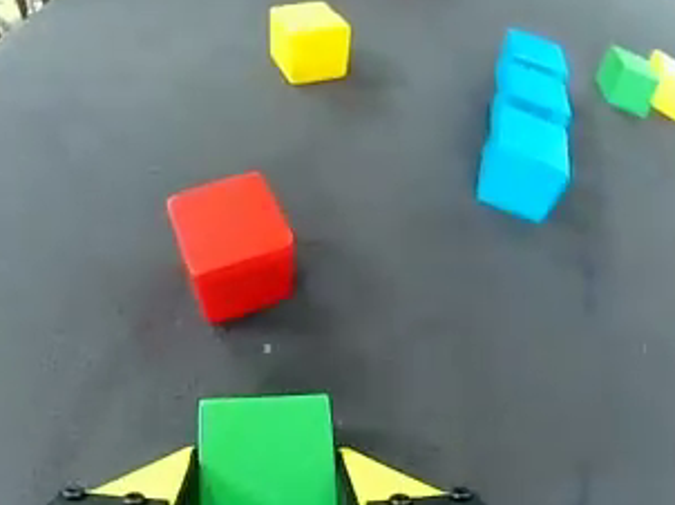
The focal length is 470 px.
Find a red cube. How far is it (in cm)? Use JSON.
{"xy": [229, 222], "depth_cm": 13.1}
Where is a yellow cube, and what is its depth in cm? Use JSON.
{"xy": [307, 32], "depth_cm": 19.5}
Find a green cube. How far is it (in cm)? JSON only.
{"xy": [262, 445], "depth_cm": 9.3}
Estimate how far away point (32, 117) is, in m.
0.211
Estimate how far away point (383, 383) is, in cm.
13.7
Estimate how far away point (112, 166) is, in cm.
18.7
